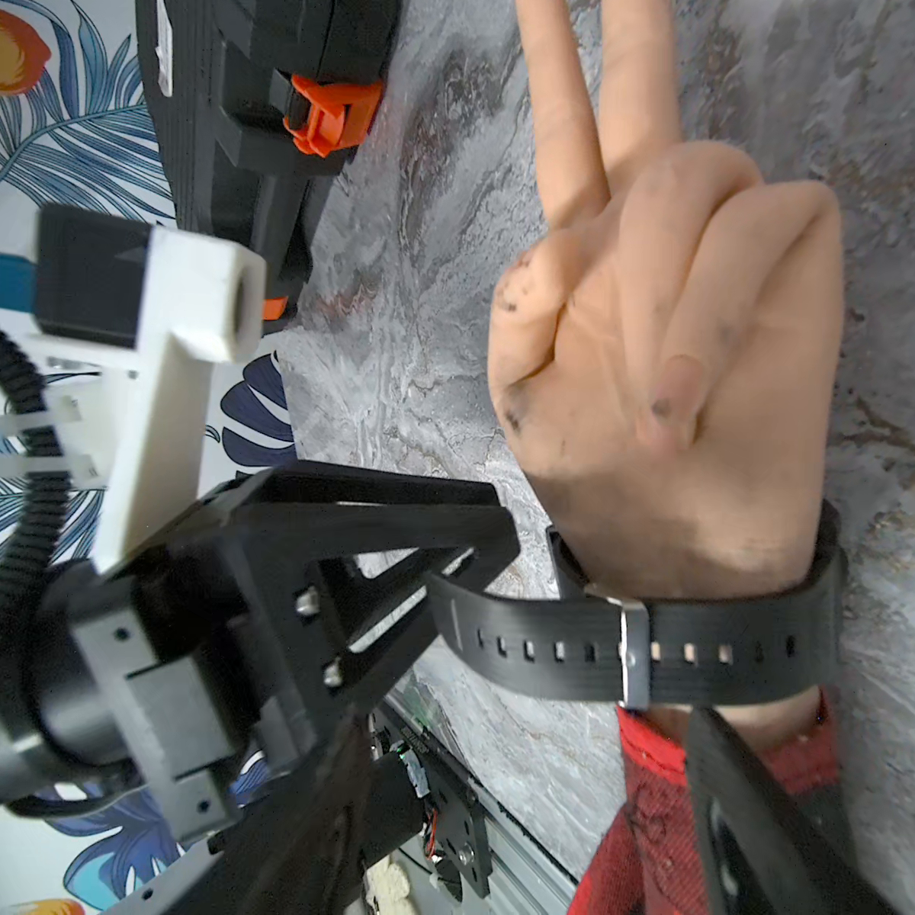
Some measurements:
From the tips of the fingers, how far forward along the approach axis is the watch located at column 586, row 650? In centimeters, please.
1.6 cm ahead.

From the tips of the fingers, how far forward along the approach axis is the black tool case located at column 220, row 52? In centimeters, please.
24.3 cm ahead.

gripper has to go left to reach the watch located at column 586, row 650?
no

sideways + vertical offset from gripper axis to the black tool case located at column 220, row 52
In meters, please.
It's 0.156 m left and 0.138 m up.

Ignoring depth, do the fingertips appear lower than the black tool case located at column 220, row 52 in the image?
Yes.

